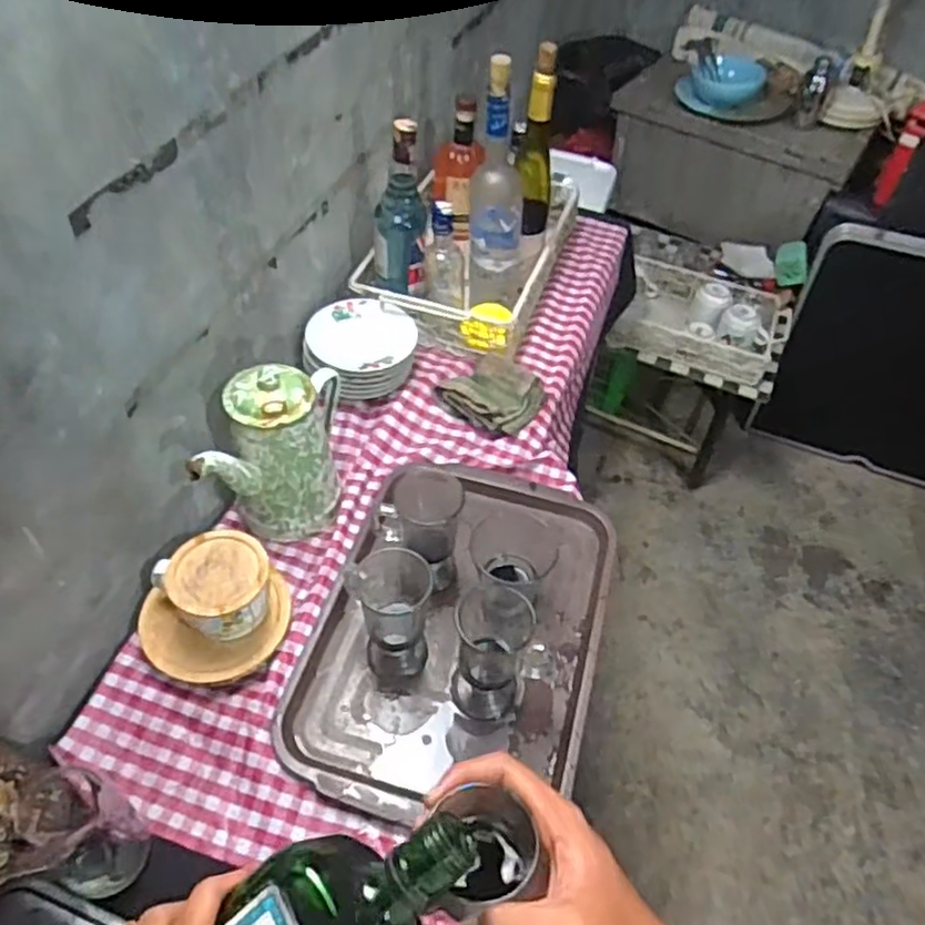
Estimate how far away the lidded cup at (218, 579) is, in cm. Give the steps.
Edge pixels: (151, 577), (270, 577)
Real size ≈ 12.6 cm
Size in pixels = 270 − 151 = 119 px
Focal length ≈ 740 px
Depth = focal length × real size / size in pixels = 740 × 12.6 / 119 = 78.4 cm
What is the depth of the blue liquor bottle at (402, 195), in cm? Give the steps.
Edge pixels: (404, 118), (398, 293)
Real size ≈ 24.2 cm
Size in pixels = √((404 − 398)² + (293 − 118)²) = 175 px
Depth = focal length × real size / size in pixels = 740 × 24.2 / 175 = 102.3 cm
